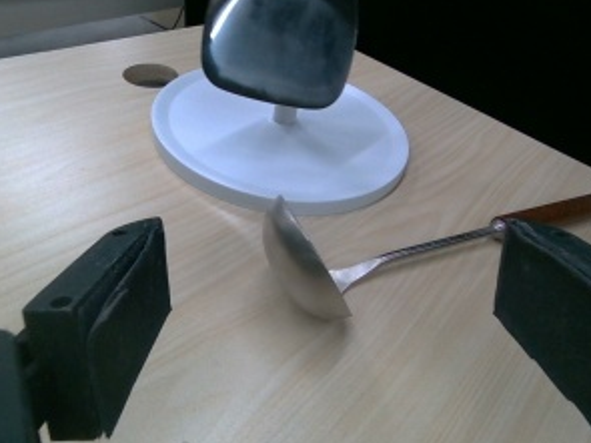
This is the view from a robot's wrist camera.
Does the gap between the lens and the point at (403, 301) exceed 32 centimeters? nope
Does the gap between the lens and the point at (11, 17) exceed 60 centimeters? yep
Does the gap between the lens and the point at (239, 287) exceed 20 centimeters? yep
